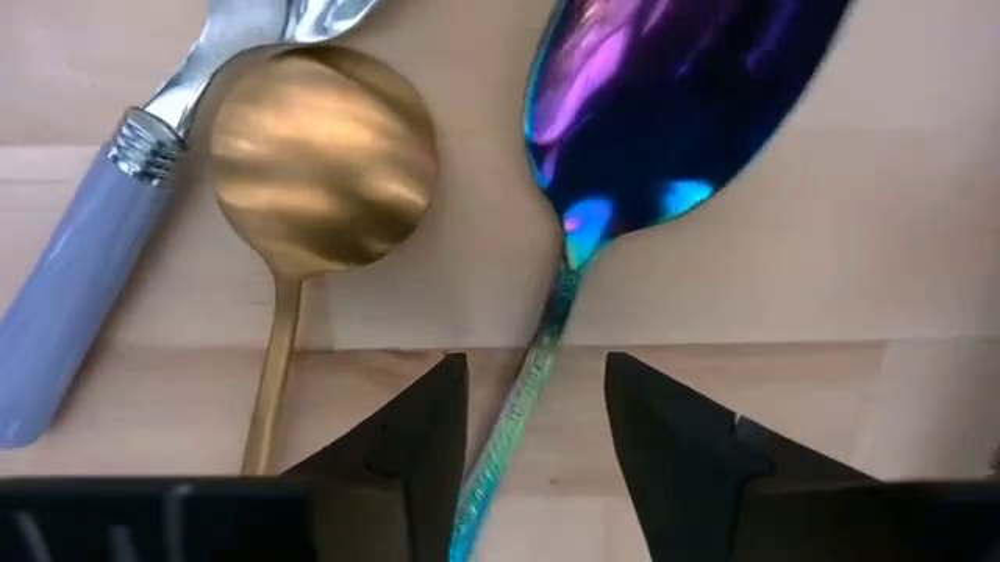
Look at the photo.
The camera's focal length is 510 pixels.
Could you estimate how far the gold spoon located at x=321, y=156 is from the fingertips of the gripper? Measure in centimetres. Round it.
Approx. 6 cm
In the gripper frame, how far must I translate up or down so I'm aligned with the iridescent purple spoon located at x=672, y=108? Measure in centimetres. Round it.
5 cm up
Does the end effector need a leftward or rightward shift to align with the lavender-handled spoon located at x=78, y=297?
Left
Tell me whether the iridescent purple spoon located at x=672, y=108 sits left of the fingers.
No
